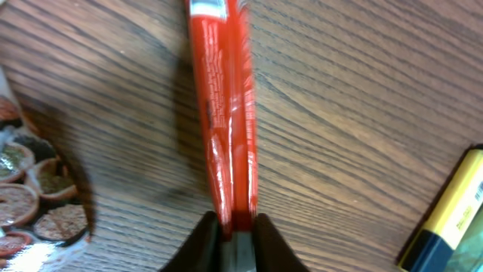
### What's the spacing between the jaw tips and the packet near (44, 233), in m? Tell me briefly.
The packet near (44, 233) sits 0.075 metres from the gripper's fingertips.

